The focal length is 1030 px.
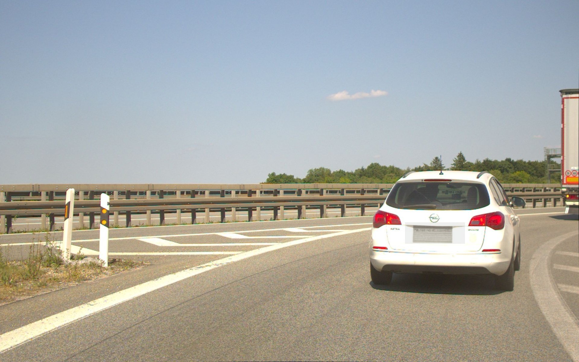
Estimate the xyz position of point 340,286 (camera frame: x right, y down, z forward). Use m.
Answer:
(0.67, 1.37, 13.06)

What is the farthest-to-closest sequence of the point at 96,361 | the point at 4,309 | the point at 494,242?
the point at 494,242
the point at 4,309
the point at 96,361

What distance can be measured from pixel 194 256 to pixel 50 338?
8.09 metres

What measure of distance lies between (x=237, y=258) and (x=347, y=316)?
5.99m

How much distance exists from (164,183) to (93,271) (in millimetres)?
14884

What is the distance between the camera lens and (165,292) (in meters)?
12.2

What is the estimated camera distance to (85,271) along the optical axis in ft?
43.6

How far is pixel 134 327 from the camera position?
9466mm

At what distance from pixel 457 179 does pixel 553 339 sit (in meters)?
3.16

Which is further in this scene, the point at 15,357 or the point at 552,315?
the point at 552,315

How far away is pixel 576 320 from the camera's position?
34.9 ft

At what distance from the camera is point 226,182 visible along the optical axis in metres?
30.8

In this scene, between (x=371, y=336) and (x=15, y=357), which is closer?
(x=15, y=357)

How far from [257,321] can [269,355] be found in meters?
1.63

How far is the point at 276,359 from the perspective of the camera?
326 inches

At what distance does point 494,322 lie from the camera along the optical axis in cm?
1037

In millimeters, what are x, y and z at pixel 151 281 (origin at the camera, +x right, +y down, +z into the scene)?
(-1725, 1309, 13114)

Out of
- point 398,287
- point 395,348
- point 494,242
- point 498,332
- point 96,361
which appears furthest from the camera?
point 398,287

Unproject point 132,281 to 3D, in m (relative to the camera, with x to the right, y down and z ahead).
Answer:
(-1.95, 1.31, 13.04)

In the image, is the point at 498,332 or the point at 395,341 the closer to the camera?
the point at 395,341

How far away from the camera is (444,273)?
11539 mm

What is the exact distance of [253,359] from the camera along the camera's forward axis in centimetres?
823

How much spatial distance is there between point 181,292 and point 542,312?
4.12 meters
